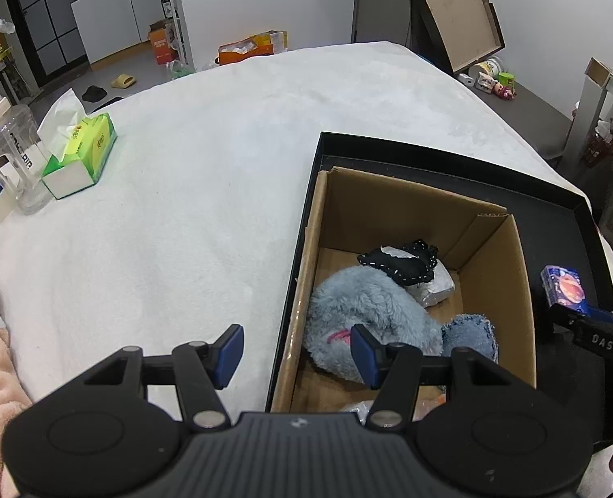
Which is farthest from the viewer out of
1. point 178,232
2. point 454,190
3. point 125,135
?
point 125,135

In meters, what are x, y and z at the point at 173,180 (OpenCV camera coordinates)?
(-0.168, -0.089, 0.351)

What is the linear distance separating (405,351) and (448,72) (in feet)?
2.496

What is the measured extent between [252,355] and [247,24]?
4.943 feet

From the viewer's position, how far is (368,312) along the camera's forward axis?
0.180 metres

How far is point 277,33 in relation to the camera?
1195mm

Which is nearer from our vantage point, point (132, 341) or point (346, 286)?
point (346, 286)

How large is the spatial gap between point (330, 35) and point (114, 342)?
5.716 ft

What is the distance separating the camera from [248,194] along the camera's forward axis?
33.2cm

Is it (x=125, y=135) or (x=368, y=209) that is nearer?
(x=368, y=209)

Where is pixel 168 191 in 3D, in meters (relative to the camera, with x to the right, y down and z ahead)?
(-0.169, -0.072, 0.339)

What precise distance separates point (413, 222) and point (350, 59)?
500 millimetres

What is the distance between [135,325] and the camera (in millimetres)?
243

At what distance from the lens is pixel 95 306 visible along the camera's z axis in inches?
9.92

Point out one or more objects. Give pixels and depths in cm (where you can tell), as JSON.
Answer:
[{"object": "clear plastic jar", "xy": [14, 158]}, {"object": "black lace cloth", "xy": [403, 262]}, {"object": "cardboard box", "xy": [407, 215], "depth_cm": 22.3}, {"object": "green tissue box", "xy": [83, 156], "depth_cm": 32.5}, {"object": "grey plush toy", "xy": [367, 309], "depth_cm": 18.0}]

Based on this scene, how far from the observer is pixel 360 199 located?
0.715 ft

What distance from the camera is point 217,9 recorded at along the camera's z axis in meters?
1.026

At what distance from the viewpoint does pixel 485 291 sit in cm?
21.4
